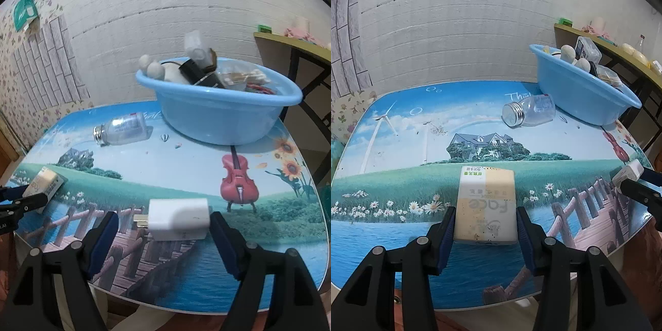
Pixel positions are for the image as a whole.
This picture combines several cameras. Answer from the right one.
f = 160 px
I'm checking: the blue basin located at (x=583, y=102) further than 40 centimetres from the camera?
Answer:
No
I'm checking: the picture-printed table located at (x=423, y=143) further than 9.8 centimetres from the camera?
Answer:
Yes
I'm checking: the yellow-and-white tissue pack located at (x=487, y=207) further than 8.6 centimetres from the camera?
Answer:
Yes
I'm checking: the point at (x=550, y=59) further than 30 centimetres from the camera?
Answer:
No
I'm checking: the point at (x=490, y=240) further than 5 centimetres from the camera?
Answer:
Yes
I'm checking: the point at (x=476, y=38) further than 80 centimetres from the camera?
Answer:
No
